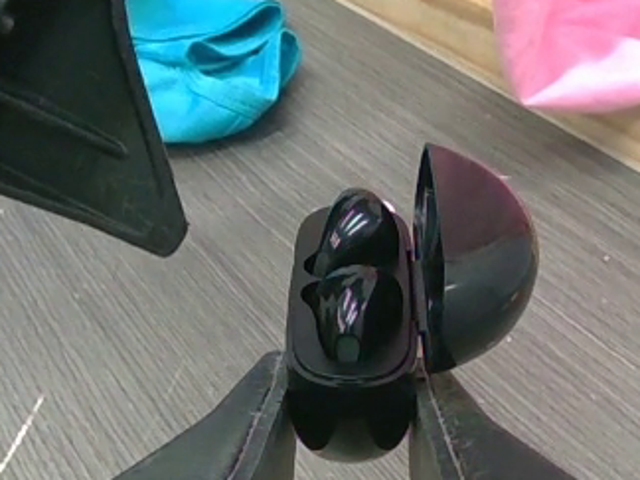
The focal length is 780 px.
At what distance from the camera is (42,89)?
0.207 meters

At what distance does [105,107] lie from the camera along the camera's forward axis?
0.708 feet

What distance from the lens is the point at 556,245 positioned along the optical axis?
0.372 metres

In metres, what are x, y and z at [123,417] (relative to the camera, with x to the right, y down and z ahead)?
(-0.082, 0.075, 0.326)

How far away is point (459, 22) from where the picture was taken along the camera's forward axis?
474 millimetres

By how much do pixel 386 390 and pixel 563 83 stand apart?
29.1 cm

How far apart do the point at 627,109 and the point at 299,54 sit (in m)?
0.205

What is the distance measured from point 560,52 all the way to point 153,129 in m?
0.225

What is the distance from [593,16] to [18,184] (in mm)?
316

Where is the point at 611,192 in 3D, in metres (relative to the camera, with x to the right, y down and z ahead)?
(0.151, -0.025, 0.396)

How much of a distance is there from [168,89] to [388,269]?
0.360 metres

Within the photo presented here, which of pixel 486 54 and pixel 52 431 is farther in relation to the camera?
pixel 486 54

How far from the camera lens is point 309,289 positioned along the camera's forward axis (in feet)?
0.413

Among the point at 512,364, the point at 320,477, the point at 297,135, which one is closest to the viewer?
the point at 320,477

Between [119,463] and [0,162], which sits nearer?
[0,162]

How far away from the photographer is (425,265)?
0.118 metres

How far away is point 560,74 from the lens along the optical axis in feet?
1.205

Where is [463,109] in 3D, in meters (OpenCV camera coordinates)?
(0.086, -0.078, 0.464)

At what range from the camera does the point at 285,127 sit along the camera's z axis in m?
0.469

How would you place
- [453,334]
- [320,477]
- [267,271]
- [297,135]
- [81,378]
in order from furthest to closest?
1. [297,135]
2. [267,271]
3. [81,378]
4. [320,477]
5. [453,334]

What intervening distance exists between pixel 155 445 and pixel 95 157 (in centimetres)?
14.2

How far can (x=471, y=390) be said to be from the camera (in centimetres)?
31.6

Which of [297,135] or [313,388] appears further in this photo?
[297,135]
